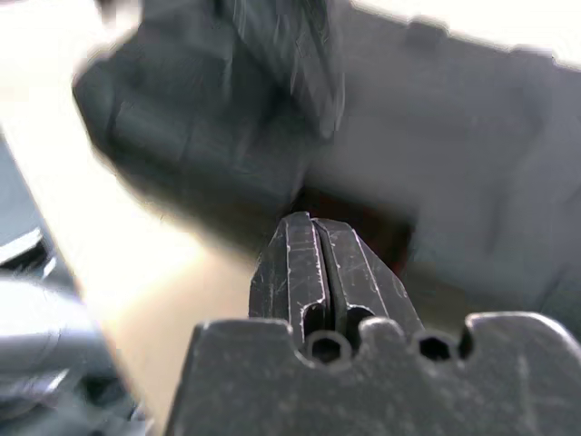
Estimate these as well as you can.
Depth of pixel x=185, y=40 from the viewer? No need to be exact. around 6 inches
If you measured straight from pixel x=361, y=140 to pixel x=407, y=364 with a ruler, what would you get? No need to be exact. around 4 inches
Say whether pixel x=110, y=184 sits closer to the lens than pixel x=538, y=218 does. Write 1 for yes and 0 for no. 0
Would you say pixel x=378, y=284 lies more than 1 inch from where the camera is? Write 1 for yes and 0 for no. 1
